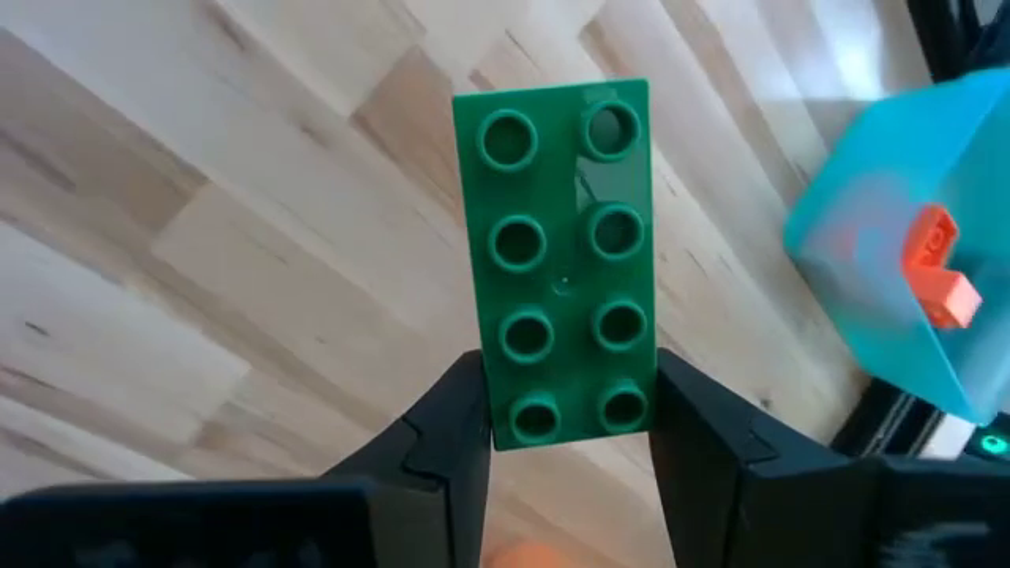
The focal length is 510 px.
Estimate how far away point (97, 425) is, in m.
0.163
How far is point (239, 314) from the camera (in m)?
0.176
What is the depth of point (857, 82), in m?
0.303
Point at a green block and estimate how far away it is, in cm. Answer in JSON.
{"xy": [551, 251], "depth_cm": 8.2}
